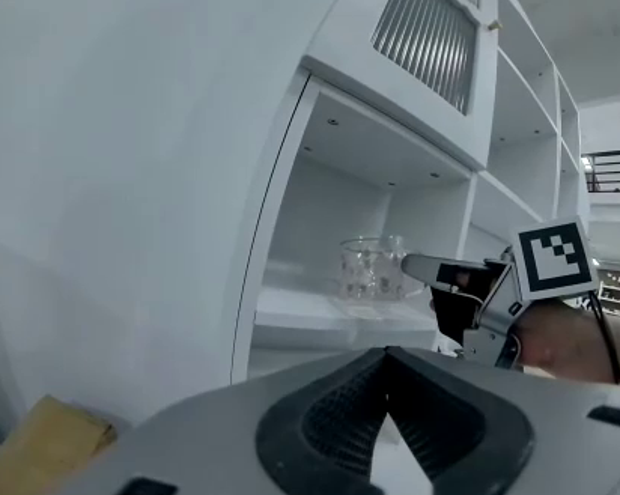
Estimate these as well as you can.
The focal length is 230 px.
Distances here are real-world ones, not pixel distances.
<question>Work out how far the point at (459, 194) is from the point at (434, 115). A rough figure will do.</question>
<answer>14 cm</answer>
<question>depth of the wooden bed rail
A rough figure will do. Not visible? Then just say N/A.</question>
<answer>N/A</answer>
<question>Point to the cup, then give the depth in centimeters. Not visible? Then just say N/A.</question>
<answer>(369, 268), 27 cm</answer>
